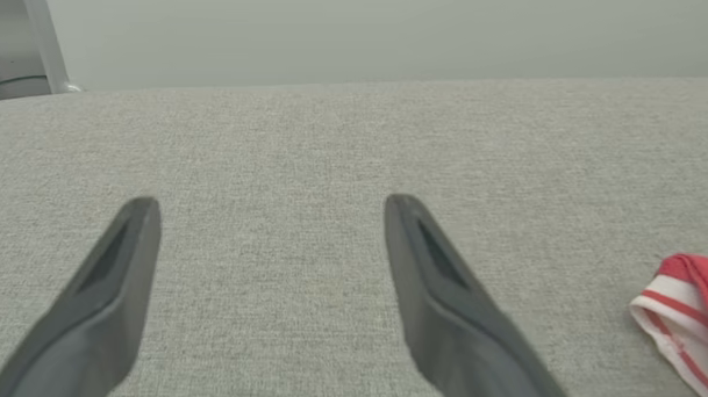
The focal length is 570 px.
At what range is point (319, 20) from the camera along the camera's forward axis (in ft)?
2.04

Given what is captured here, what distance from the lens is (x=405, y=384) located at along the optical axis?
0.697ft

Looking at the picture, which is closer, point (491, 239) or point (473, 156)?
point (491, 239)

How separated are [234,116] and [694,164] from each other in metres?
0.26

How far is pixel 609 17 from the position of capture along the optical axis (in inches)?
24.67

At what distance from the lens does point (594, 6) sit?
0.62 m

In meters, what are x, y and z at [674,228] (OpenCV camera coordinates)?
(0.142, 0.013, 0.283)

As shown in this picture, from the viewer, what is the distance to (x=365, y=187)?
0.30 metres

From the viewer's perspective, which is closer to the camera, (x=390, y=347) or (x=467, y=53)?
(x=390, y=347)

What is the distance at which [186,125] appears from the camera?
1.176 ft

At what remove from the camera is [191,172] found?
312 millimetres

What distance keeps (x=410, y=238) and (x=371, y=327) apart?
140 mm

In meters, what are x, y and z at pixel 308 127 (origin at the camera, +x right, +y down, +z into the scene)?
(-0.029, -0.046, 0.358)

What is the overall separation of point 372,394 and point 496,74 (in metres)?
0.52

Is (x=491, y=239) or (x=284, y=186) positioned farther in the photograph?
(x=284, y=186)

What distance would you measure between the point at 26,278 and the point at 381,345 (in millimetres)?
165

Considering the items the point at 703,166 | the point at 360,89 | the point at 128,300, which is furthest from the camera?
the point at 360,89

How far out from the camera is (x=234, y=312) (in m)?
0.23

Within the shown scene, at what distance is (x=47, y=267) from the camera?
0.822 ft

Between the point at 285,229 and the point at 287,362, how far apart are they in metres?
0.08

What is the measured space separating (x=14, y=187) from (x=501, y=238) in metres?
0.27

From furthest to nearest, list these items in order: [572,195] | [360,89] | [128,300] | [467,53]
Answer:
[467,53], [360,89], [572,195], [128,300]

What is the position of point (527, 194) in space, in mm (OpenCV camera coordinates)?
(84, -3, 302)
